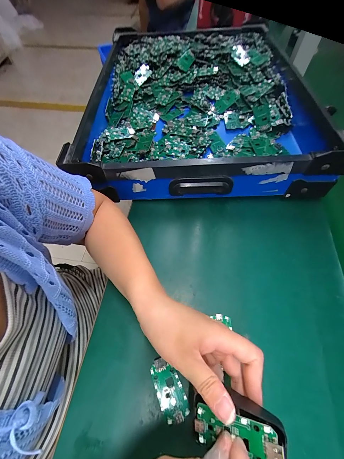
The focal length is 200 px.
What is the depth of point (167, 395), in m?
0.235
